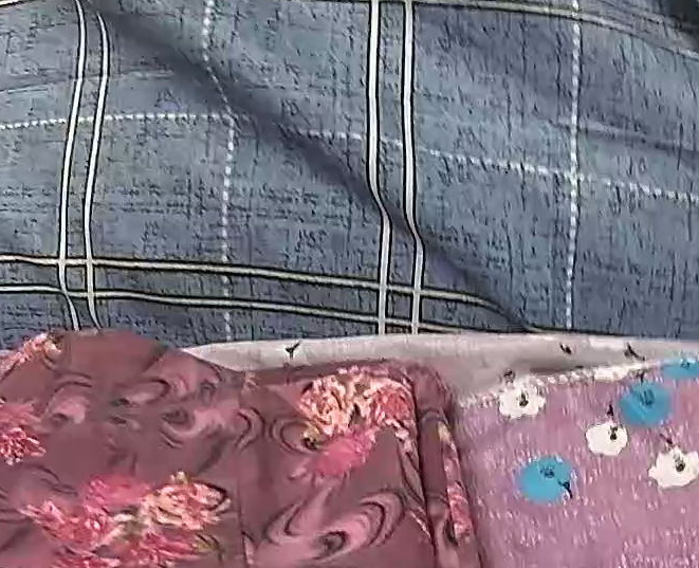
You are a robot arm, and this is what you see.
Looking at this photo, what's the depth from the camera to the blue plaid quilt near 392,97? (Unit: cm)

About 26.3 cm.

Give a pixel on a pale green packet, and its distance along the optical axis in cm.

No pale green packet in view.

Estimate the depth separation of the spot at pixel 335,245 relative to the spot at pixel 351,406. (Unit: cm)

About 4.5 cm.

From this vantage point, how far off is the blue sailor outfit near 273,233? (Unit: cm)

Blue sailor outfit not visible.

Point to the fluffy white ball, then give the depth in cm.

Not found.

